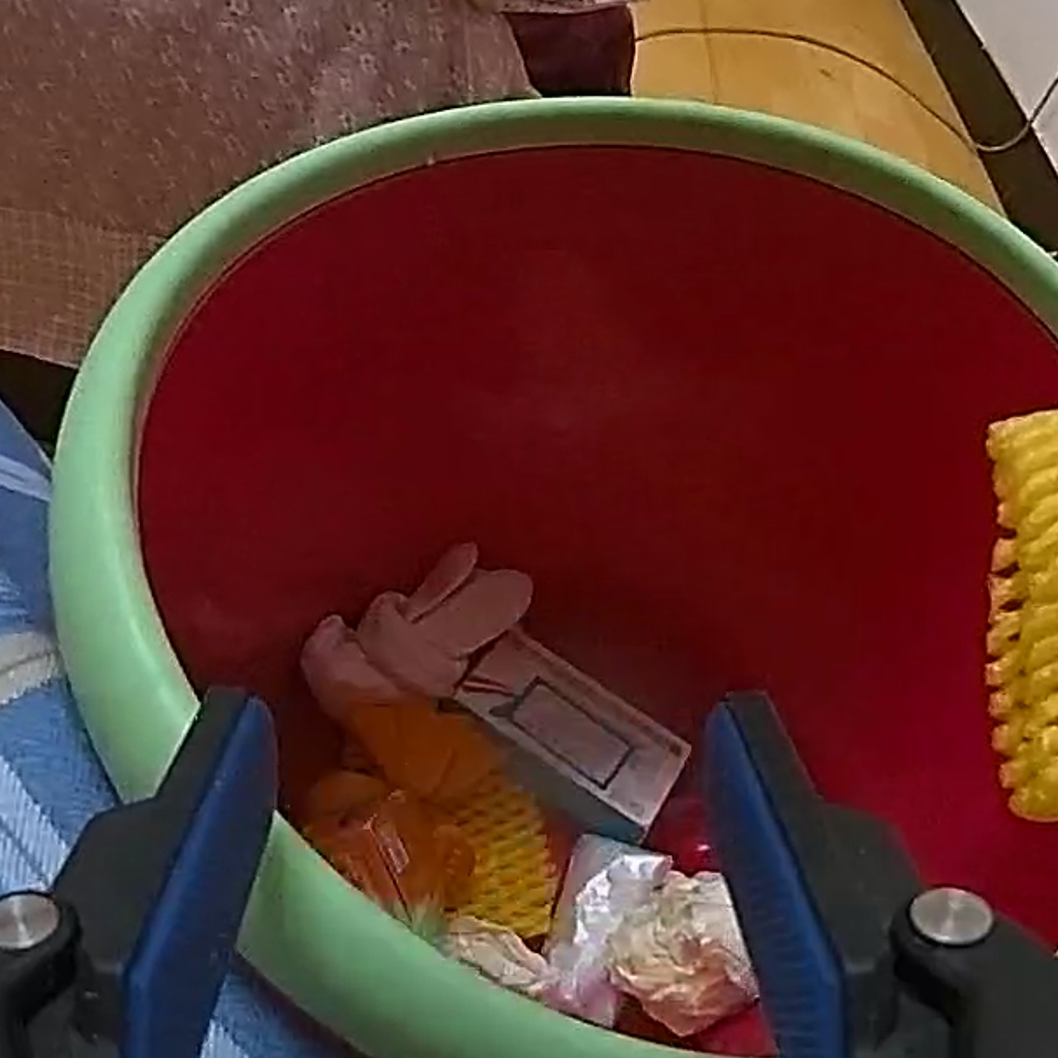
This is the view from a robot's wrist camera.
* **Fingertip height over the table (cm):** 4
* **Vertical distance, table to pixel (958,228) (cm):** 3
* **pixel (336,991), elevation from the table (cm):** 2
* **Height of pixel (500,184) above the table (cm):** 0
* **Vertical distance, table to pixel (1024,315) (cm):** 2
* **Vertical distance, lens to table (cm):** 16
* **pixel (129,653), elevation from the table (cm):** 3
